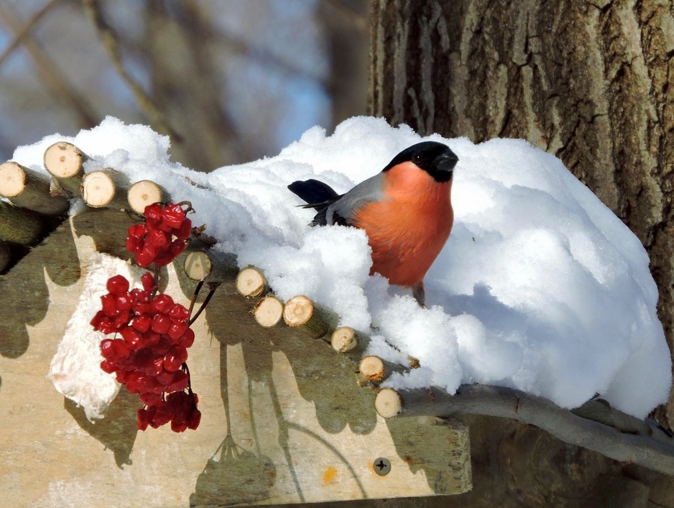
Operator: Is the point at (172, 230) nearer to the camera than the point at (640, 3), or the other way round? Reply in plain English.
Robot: The point at (172, 230) is nearer.
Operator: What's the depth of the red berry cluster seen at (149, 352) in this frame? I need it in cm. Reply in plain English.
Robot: 60.7 cm or so.
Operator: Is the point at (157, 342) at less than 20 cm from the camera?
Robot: No.
